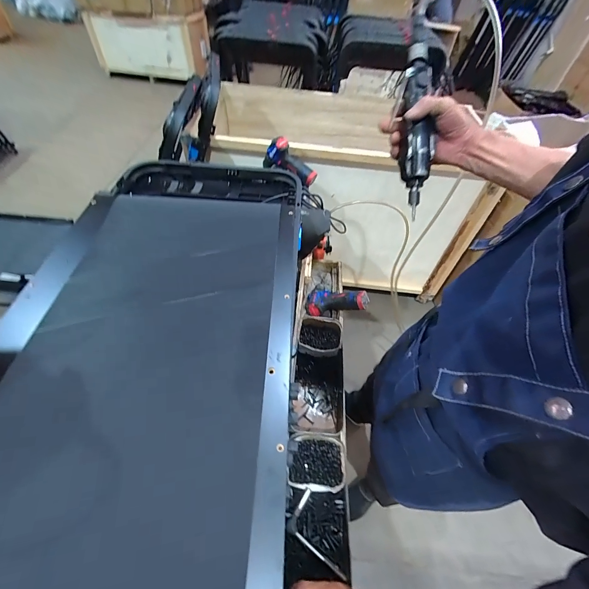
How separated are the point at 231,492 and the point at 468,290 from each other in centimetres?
46.0

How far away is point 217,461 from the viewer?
49.6 cm

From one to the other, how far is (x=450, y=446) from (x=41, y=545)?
546 millimetres

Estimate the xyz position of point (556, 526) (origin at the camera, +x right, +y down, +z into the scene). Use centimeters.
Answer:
(23.3, 20.6, 26.4)

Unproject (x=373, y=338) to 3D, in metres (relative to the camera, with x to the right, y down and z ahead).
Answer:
(0.419, 0.231, 1.573)

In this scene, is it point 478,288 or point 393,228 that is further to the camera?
point 393,228

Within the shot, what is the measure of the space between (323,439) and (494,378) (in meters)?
0.51

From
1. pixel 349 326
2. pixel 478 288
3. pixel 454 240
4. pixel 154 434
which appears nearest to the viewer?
pixel 478 288

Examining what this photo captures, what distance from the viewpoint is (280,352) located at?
48.2 cm

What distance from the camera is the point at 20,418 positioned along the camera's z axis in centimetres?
42.6

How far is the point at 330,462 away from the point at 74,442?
475 mm

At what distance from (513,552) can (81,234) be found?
1.63 meters

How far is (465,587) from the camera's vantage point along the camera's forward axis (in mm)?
975

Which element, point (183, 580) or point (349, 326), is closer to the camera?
point (183, 580)

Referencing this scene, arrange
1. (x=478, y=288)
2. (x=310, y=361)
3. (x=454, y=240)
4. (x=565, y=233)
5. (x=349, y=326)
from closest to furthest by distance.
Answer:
(x=565, y=233), (x=478, y=288), (x=310, y=361), (x=454, y=240), (x=349, y=326)

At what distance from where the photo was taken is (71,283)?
0.52 m

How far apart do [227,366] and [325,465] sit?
321 millimetres

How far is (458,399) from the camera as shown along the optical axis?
0.871ft

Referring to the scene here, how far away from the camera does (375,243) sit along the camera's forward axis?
1.47 meters

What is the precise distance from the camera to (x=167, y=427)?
498 mm

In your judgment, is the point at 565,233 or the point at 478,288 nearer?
the point at 565,233

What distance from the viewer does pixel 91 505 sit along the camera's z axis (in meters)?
0.43

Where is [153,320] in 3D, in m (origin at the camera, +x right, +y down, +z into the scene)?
(-0.238, 0.044, 0.500)
